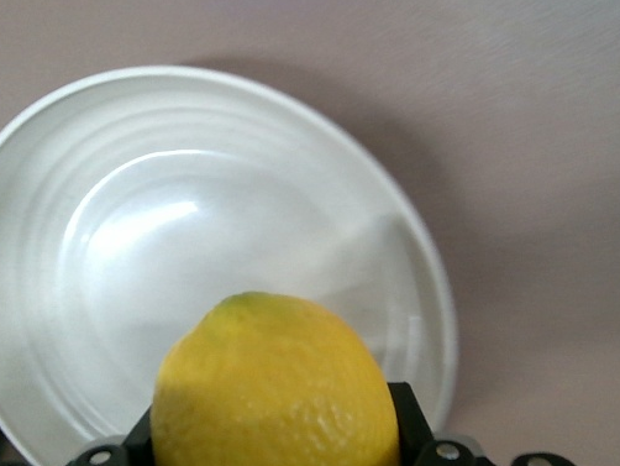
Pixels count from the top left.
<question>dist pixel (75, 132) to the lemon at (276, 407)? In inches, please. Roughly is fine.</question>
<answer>About 6 inches.</answer>
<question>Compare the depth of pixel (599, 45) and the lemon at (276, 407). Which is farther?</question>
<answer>Pixel (599, 45).</answer>
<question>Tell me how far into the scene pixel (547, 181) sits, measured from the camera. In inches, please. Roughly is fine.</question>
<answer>About 7 inches.</answer>
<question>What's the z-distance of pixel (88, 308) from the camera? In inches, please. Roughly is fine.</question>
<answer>About 9 inches.</answer>
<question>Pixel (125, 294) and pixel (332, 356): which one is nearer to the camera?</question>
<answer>Pixel (332, 356).</answer>
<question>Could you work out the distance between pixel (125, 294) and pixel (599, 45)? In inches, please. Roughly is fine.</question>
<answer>About 8 inches.</answer>
